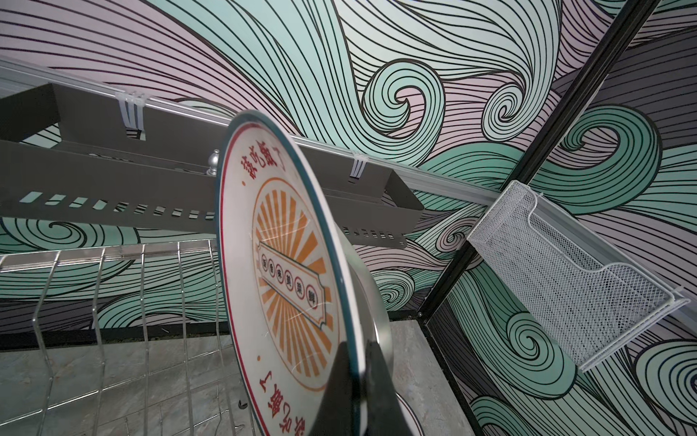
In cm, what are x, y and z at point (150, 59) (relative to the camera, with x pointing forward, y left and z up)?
(27.5, 23.4, 16.4)

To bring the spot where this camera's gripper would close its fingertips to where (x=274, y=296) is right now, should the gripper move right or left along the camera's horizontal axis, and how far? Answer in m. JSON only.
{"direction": "left", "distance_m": 0.057}

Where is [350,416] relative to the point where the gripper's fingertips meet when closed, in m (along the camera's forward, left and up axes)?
(-0.034, 0.001, 0.004)

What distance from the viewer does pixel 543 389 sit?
0.478 metres

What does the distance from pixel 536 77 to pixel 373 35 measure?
1.031 feet

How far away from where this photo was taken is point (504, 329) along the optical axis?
0.552 metres

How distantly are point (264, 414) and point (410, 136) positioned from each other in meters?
0.395

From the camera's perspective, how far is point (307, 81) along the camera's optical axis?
33.4cm

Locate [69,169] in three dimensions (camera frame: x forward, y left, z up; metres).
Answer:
(0.176, 0.209, 0.030)

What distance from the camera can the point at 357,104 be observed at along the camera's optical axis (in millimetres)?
370

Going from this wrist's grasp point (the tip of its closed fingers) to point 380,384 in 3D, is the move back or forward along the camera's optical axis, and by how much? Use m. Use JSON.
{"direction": "back", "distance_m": 0.027}

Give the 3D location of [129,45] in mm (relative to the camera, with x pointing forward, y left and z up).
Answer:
(264, 248, 171)

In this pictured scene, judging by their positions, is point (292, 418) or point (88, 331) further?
point (88, 331)

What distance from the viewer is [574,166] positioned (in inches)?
18.61

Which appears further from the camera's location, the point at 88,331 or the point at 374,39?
the point at 88,331

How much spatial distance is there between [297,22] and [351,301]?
336 millimetres

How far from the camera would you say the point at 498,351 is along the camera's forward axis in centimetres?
55.7

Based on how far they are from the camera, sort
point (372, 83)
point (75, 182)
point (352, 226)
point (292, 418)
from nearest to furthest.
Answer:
point (292, 418) < point (75, 182) < point (352, 226) < point (372, 83)

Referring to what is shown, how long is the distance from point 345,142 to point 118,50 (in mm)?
279

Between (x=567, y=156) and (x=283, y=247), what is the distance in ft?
1.904

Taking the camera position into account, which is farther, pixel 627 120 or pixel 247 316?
pixel 627 120

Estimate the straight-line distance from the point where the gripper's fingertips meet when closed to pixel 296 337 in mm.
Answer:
69

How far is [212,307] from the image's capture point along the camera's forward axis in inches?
19.64

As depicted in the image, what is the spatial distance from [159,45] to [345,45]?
213 mm

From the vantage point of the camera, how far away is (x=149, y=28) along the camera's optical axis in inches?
10.29

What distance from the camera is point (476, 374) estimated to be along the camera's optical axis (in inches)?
23.60

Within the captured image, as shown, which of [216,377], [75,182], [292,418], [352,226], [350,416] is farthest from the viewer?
[216,377]
